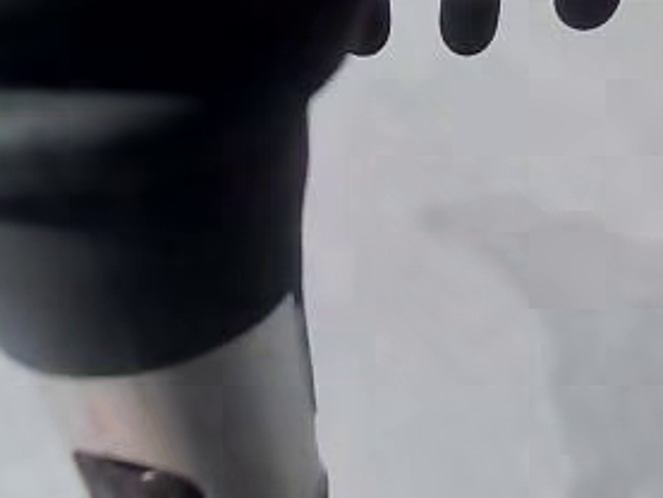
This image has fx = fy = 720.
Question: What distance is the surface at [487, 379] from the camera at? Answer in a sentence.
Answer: The camera sees the surface at [487, 379] at a depth of 29.2 cm.

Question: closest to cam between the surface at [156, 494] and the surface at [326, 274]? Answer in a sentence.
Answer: In the depth comparison of the surface at [156, 494] and the surface at [326, 274], the closer one is the surface at [156, 494].

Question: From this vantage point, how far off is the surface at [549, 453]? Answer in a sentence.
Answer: The distance from the camera to the surface at [549, 453] is 29.5 cm.

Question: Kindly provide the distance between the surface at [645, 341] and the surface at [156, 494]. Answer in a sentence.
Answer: Going straight from the surface at [645, 341] to the surface at [156, 494] covers 31.1 cm.

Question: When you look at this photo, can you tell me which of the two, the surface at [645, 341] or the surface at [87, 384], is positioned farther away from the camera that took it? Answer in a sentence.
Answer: Between the surface at [645, 341] and the surface at [87, 384], the object deeper in the scene is the surface at [645, 341].

